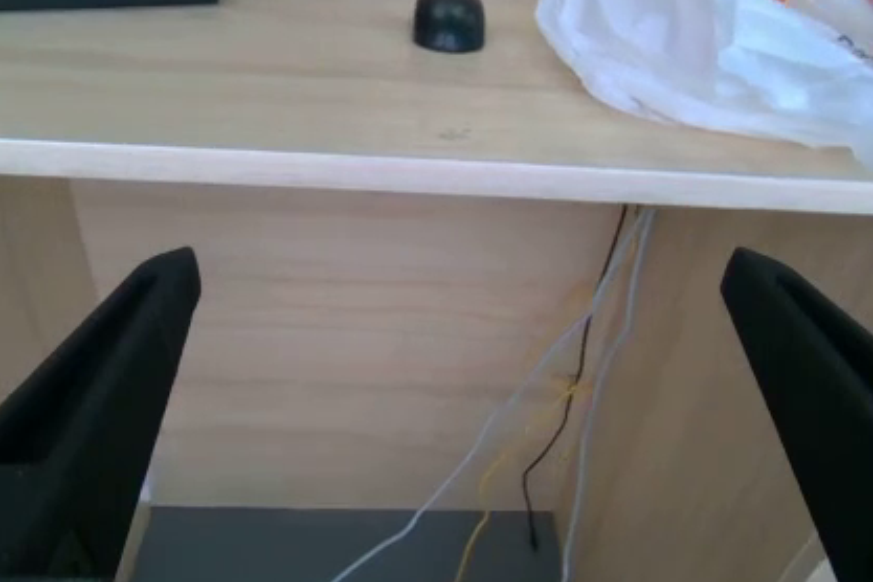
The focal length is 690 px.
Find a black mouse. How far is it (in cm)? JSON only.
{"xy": [449, 19], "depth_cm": 46.9}
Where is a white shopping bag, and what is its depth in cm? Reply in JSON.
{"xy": [794, 45], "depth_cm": 30.2}
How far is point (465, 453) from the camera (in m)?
1.184
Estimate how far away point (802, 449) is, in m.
0.107
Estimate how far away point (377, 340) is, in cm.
102.5
